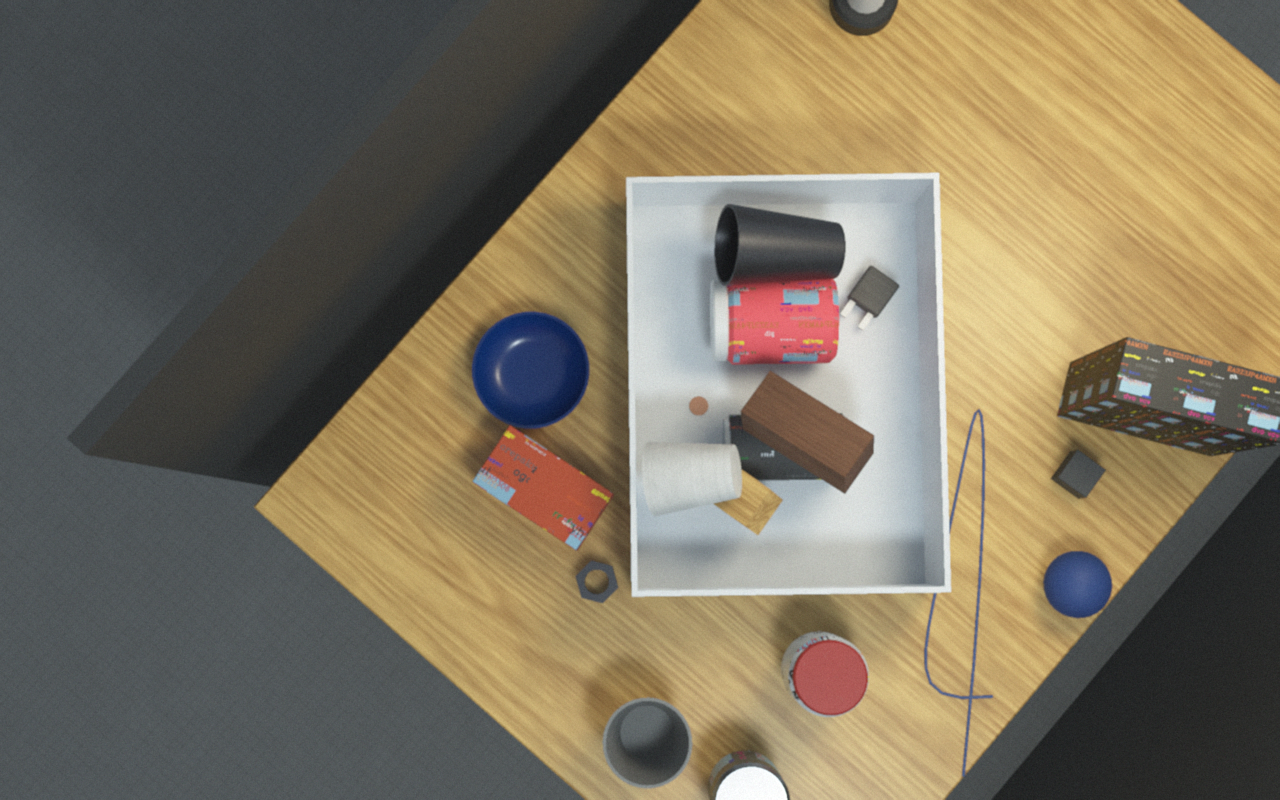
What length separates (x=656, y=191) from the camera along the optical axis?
68.14 inches

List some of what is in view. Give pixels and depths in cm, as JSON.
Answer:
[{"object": "block", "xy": [807, 432], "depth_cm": 165.6}]

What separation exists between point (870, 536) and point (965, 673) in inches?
6.55

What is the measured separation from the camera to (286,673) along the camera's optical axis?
2628 millimetres

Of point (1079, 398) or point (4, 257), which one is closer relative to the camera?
point (1079, 398)

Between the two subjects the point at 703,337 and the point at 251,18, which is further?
the point at 251,18

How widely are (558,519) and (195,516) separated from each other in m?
1.11

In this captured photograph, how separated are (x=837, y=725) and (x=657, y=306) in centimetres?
46.0

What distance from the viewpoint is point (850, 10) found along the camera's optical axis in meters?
1.79

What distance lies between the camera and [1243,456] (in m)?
2.65

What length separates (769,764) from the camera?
5.535 feet

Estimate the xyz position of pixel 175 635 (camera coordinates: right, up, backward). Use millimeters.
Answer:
(-696, -353, -2633)

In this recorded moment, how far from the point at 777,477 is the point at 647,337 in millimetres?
198

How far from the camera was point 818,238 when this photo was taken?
5.527ft

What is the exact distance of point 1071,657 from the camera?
2628 mm

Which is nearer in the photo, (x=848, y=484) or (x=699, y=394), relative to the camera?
(x=848, y=484)

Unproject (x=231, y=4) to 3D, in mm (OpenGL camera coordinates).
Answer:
(-631, 611, -2716)

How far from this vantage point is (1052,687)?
2.62m
